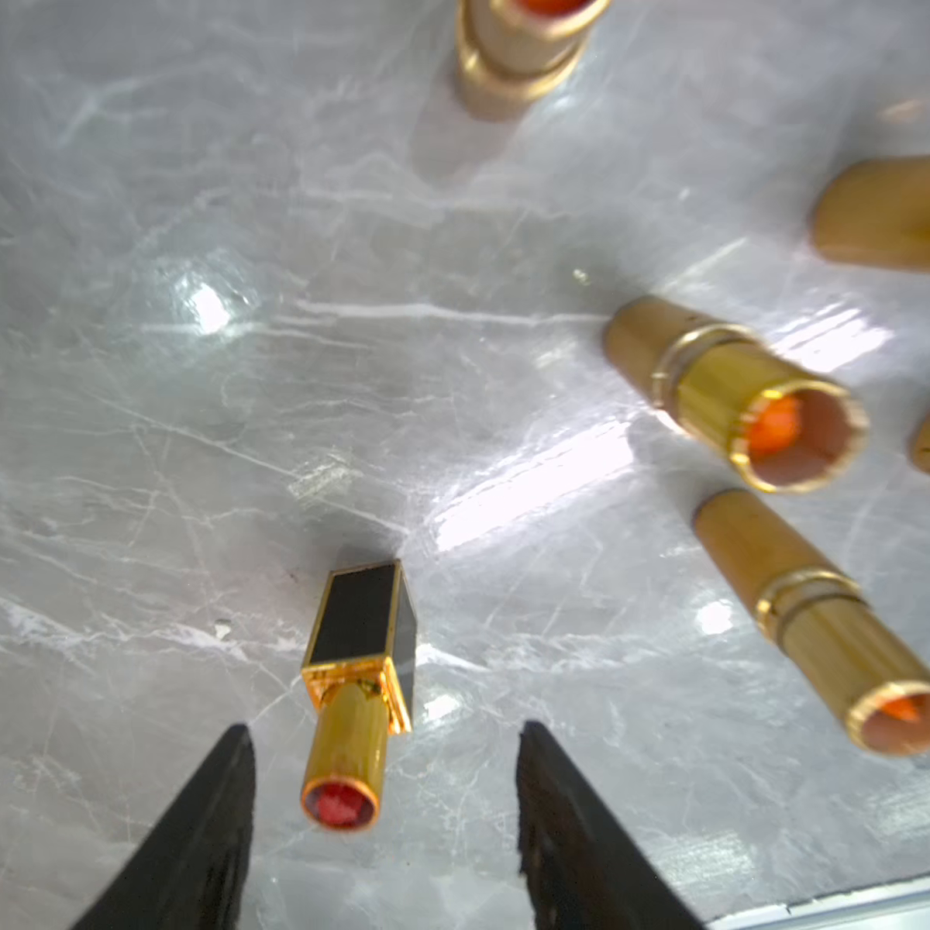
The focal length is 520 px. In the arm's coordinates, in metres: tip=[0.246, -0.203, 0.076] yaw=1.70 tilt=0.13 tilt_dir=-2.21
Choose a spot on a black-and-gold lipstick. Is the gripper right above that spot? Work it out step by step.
Black-and-gold lipstick: at (359, 693)
Where the gripper would land: (405, 594)
Error right in the image ≈ -0.008 m
Error up in the image ≈ -0.010 m
Image right, in the arm's axes = (cos(yaw), sin(yaw)) = (cos(1.70), sin(1.70)) = (-0.129, 0.992)
Image up, in the arm's axes = (-sin(yaw), cos(yaw)) = (-0.992, -0.129)
Move = error right × image right + error up × image up = -0.008 × (-0.129, 0.992) + (-0.010) × (-0.992, -0.129) = (0.011, -0.007) m
Target = tip + move = (0.246, -0.203) + (0.011, -0.007) = (0.257, -0.210) m
Distance to move = √(0.011² + (-0.007)²) = 0.013 m
Lined up (within 0.02 m)? 0.013 < 0.02, so yes
